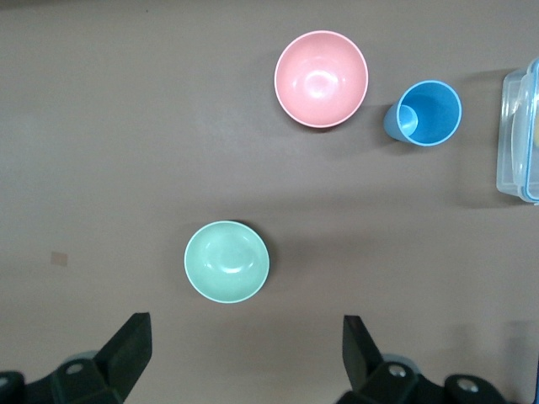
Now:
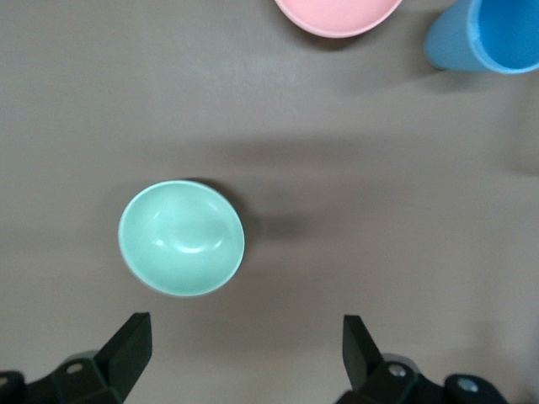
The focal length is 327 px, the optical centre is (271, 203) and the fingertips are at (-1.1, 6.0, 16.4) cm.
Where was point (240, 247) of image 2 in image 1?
[265, 267]
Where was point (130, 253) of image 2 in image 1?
[191, 273]
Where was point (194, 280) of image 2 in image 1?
[234, 292]
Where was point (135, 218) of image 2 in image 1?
[194, 247]
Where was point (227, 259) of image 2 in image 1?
[257, 276]
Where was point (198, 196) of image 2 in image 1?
[237, 231]
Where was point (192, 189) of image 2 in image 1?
[233, 227]
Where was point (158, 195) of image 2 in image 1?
[210, 231]
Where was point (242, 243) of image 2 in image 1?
[267, 264]
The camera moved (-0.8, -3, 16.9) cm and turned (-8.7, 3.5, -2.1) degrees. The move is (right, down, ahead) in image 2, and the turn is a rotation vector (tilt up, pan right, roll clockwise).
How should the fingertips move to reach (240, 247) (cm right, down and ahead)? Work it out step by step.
Same point in image 1: (265, 267)
Lens distortion: small
With the camera's turn undone = (265, 267) rotated by (8.7, -3.5, 2.1) degrees = (244, 216)
Parallax in y = 216 - 247 = -31 px
Pixels from centre = 216 - 203 = 13 px
Depth = (focal length · move down - pixels from centre · move ahead) / parallax = (327 · (-3) - 13 · 16.9) / (-31) = (-981 - 219.7) / (-31) = -1200.7 / (-31) = 38.7 cm
Right of the camera = (x - centre x) · depth / focal length = (240 - 271) · 38.7 / 327 = -3.7 cm
Down from the camera = (y - centre y) · depth / focal length = (247 - 203) · 38.7 / 327 = 5.2 cm
Offset = (right, down, depth) - fingertips = (-3.7, 5.2, 38.7) - (-1.1, 6.0, 16.4) = (-2.6, -0.8, 22.3) cm
Is that point where the fingertips would close? no
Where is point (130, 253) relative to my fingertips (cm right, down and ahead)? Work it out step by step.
Same point in image 1: (191, 273)
Lens distortion: small
With the camera's turn undone = (191, 273) rotated by (8.7, -3.5, 2.1) degrees = (170, 220)
Parallax in x = 170 - 130 = 40 px
Pixels from centre = 170 - 271 = -101 px
Depth = (focal length · move right - pixels from centre · move ahead) / parallax = (327 · (-0.8) - (-101) · 16.9) / 40 = (-261.6 - (-1706.9)) / 40 = 1445.3 / 40 = 36.1 cm
Right of the camera = (x - centre x) · depth / focal length = (130 - 271) · 36.1 / 327 = -15.6 cm
Down from the camera = (y - centre y) · depth / focal length = (253 - 203) · 36.1 / 327 = 5.5 cm
Offset = (right, down, depth) - fingertips = (-15.6, 5.5, 36.1) - (-1.1, 6.0, 16.4) = (-14.5, -0.5, 19.7) cm
Is that point where the fingertips would close? no
